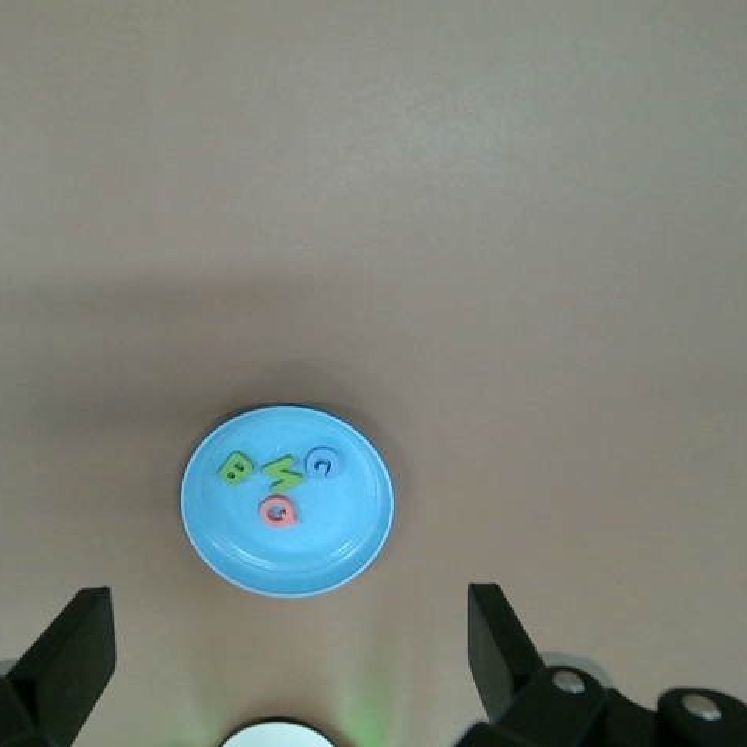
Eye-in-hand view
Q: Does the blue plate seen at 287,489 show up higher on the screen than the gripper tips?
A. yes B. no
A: A
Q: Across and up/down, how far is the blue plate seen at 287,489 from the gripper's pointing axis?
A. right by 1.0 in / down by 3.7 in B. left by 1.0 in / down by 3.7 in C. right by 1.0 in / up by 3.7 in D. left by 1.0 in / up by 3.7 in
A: B
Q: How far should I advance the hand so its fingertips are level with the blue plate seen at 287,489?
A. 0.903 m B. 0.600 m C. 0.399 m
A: C
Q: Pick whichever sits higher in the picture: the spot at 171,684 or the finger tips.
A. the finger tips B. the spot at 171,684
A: A
